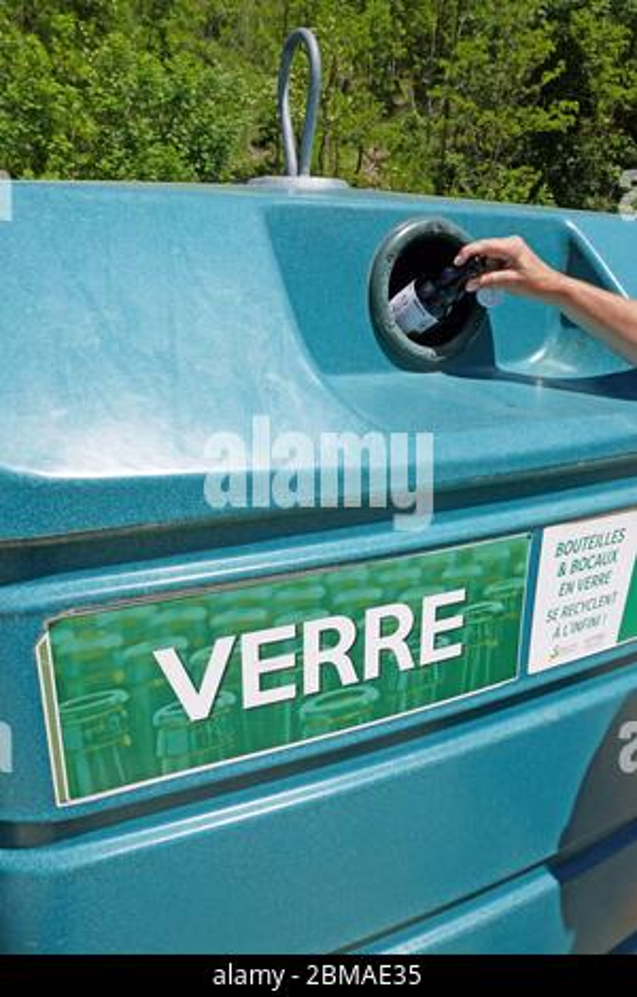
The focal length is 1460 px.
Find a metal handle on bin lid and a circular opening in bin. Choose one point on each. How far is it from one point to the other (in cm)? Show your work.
Metal handle on bin lid: at (311, 102), depth ≈ 279.9 cm
Circular opening in bin: at (400, 272), depth ≈ 259.9 cm
Gap in the image plane ≈ 39.2 cm
Depth gap = 279.9 − 259.9 = 20.0 cm
Total distance = √(gap in the image plane² + depth gap²) = √(39.2² + 20.0²) = 44.0 cm
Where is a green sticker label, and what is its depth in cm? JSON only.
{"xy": [272, 662], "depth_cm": 202.8}
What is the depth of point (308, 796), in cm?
214.9
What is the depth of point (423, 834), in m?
2.30
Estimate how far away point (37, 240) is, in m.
2.01
